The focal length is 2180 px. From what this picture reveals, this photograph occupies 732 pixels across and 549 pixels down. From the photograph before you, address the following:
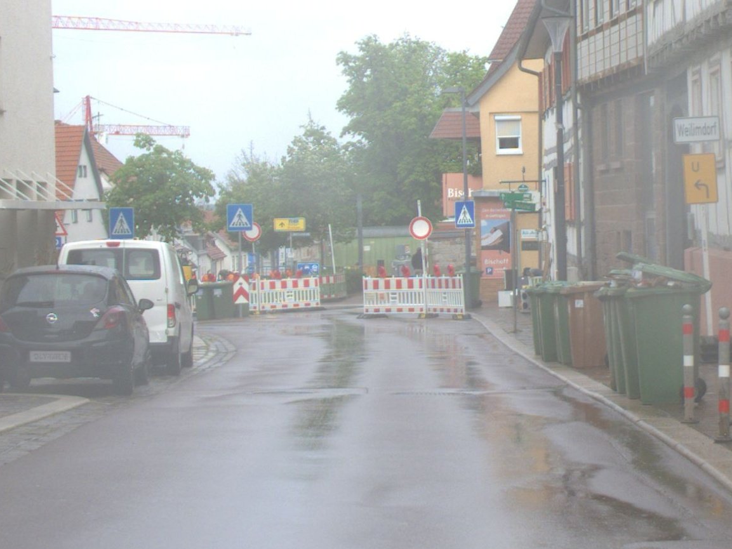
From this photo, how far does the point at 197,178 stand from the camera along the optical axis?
64558 millimetres

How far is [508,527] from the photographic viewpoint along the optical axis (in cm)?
1127

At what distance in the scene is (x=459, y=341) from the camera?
180ft

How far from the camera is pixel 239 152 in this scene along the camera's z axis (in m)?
61.4

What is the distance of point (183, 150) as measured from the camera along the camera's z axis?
2575 inches

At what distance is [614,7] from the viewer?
135 ft

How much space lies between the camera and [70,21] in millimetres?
45704

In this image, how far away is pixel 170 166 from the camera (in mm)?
64614

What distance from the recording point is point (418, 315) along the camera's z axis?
56.2 m
